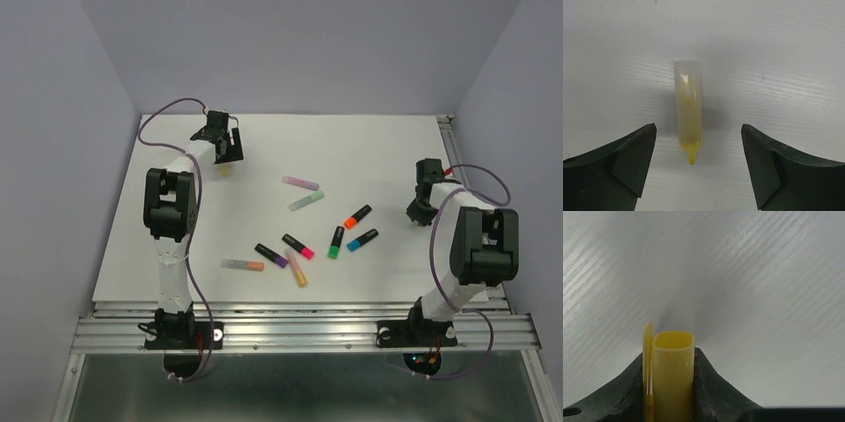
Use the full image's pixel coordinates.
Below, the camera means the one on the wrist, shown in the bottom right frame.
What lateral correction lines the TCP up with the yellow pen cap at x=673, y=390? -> That's 0.2 centimetres to the right.
